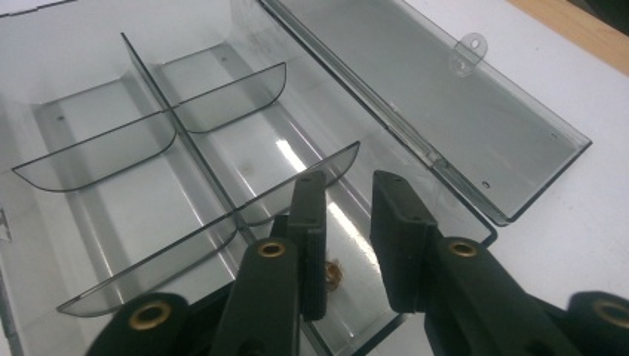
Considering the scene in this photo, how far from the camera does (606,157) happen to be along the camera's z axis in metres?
0.181

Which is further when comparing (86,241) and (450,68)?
(450,68)

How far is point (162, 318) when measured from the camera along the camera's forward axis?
0.167 feet

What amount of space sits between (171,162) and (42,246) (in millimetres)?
60

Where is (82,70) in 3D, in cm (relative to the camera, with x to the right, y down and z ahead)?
(-11.8, -5.5, 16.3)

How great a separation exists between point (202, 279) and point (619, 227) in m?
0.198

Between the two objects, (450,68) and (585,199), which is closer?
(585,199)

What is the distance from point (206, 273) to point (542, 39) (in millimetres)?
277

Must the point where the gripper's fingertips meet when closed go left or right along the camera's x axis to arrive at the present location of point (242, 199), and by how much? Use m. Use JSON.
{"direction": "left", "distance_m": 0.041}

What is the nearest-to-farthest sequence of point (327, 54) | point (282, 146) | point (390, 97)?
1. point (327, 54)
2. point (282, 146)
3. point (390, 97)

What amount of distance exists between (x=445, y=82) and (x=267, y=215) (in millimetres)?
146

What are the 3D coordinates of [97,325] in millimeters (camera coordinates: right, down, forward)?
(-76, 52, 112)

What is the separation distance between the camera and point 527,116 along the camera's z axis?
0.628 feet

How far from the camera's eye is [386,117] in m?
0.123

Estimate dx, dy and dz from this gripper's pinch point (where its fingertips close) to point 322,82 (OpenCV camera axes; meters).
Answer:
(-0.005, -0.049, 0.031)

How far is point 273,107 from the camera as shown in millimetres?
176

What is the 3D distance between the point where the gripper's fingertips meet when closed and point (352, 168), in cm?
4.4

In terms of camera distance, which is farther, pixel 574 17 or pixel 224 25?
pixel 574 17

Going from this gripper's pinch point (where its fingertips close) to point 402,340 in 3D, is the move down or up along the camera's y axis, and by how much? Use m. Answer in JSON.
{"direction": "down", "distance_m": 0.056}

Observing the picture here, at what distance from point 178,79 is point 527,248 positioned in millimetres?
199

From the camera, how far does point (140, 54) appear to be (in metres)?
0.173

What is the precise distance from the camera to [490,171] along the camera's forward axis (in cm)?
17.0

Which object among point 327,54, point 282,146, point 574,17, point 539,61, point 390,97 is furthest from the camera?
point 574,17

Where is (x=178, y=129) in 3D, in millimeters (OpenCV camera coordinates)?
(-63, -22, 150)

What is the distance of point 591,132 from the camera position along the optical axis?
0.627ft

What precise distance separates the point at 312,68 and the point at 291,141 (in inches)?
1.50

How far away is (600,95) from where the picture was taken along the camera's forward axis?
209mm
